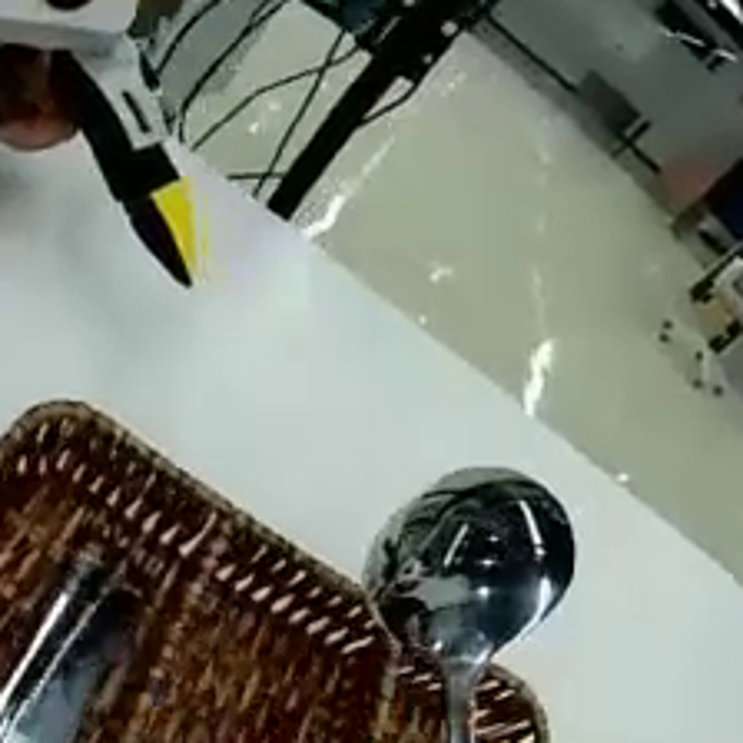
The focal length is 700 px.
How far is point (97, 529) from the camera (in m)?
0.25
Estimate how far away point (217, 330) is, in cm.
38.4
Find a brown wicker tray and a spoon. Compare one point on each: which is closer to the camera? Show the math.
Brown wicker tray: pixel (263, 684), depth ≈ 26.3 cm
Spoon: pixel (469, 565), depth ≈ 13.4 cm
Comparison: 13.4 < 26.3
Closer to the camera: spoon
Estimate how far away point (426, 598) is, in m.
0.14
